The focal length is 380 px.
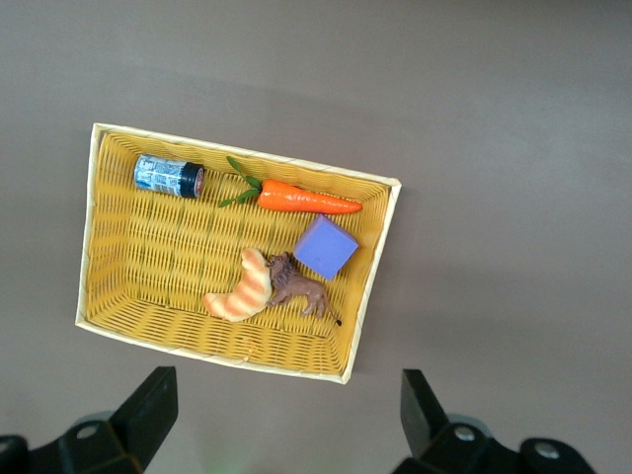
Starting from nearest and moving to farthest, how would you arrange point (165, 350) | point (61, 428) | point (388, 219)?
point (388, 219) < point (165, 350) < point (61, 428)

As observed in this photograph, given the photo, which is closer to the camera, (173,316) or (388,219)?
(388,219)

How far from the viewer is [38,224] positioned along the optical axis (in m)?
0.56

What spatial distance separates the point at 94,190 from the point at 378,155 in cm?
38.4

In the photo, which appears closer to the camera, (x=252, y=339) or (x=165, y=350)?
(x=165, y=350)

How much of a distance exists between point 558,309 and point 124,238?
2.170ft

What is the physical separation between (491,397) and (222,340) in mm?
431

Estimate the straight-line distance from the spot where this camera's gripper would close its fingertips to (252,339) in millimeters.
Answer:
422

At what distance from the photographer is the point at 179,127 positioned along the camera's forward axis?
0.54 m

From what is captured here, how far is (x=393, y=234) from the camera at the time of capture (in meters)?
0.56

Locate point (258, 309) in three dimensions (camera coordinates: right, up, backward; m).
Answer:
(-0.086, -0.102, -0.546)

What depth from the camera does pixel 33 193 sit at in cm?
55.2

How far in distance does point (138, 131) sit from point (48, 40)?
204mm

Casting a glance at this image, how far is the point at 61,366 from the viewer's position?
0.60 metres

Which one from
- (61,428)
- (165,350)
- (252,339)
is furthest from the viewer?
(61,428)

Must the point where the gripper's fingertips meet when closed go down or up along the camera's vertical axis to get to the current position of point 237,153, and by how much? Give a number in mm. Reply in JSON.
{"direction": "up", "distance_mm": 166}

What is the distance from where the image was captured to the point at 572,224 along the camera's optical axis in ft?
1.83

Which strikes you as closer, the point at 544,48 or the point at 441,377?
the point at 544,48

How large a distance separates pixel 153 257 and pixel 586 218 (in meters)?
0.64

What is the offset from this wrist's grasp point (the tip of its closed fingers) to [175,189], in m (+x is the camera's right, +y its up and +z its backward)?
(-0.177, 0.125, -0.336)

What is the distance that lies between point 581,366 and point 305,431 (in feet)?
1.47

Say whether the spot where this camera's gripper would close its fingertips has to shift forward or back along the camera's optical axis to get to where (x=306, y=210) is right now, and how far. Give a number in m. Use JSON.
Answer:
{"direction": "forward", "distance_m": 0.368}

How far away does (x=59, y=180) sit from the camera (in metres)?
0.55

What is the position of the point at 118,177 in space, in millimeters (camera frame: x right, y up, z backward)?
(-274, 84, -520)

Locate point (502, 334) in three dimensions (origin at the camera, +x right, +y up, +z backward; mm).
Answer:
(283, -148, -586)

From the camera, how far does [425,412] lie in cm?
11.7

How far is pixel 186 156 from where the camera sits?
51.0 centimetres
